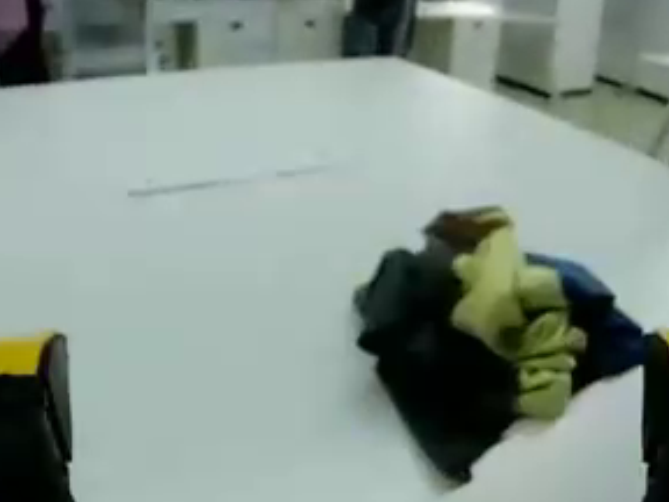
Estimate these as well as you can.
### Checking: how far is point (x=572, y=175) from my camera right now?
~607 mm

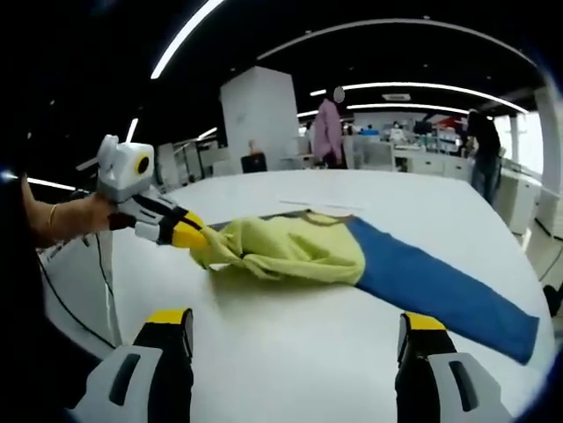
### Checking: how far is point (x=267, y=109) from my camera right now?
~2621 mm

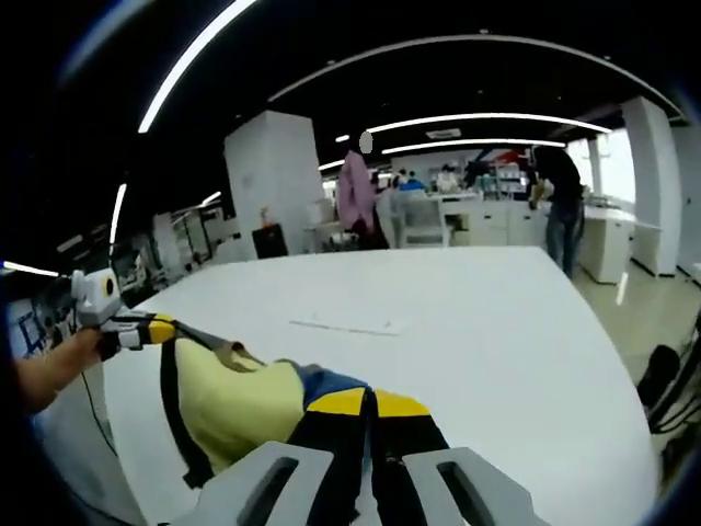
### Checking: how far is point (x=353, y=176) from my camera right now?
~1644 mm

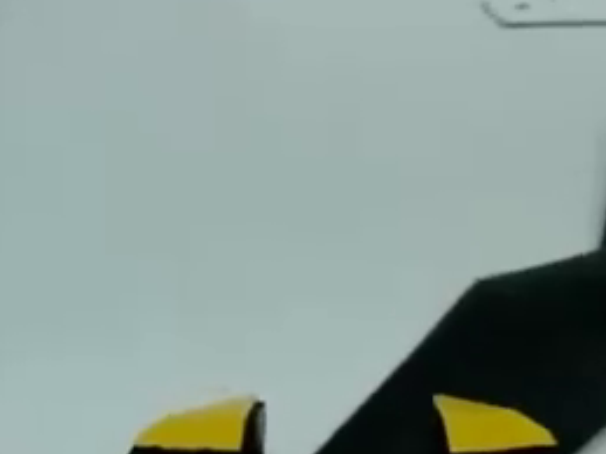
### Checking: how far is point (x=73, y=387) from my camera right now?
~180 mm

